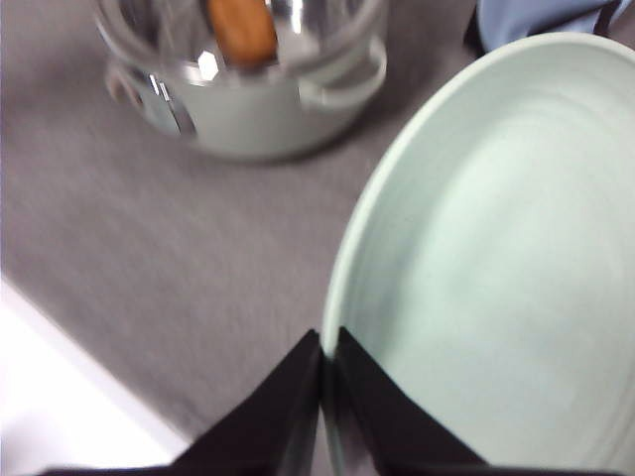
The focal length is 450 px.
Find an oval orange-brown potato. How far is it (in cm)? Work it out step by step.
Position in the image: (243, 22)
Edges: (215, 32), (275, 32)
Size in pixels = 275 - 215 = 60 px
Real size: about 5.2 cm
Distance = focal length * real size / size in pixels = 450 * 5.2 / 60 = 39.0 cm
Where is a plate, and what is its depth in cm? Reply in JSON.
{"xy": [483, 282], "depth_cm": 17.0}
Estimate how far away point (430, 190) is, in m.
0.152
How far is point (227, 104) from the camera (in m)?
0.334
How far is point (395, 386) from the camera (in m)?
0.092
